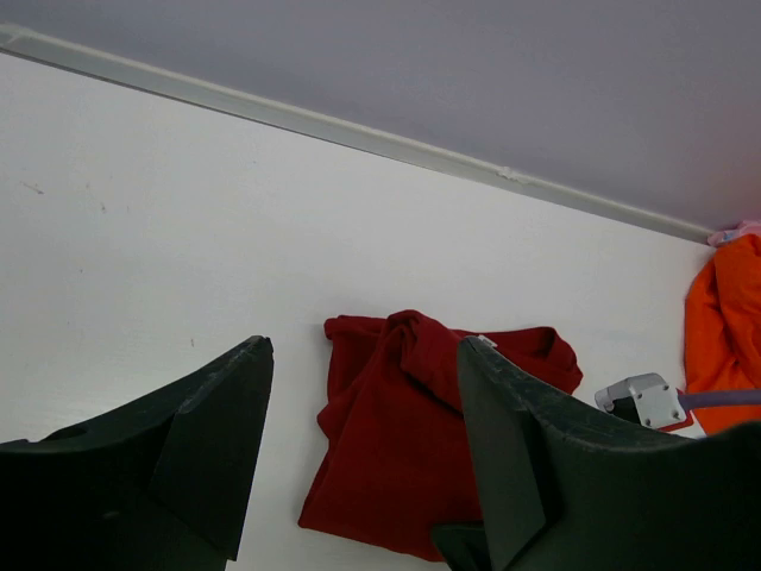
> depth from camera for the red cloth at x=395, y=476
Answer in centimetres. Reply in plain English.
About 37.0 cm from the camera.
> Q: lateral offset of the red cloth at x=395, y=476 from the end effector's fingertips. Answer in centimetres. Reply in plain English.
About 1.5 cm right.
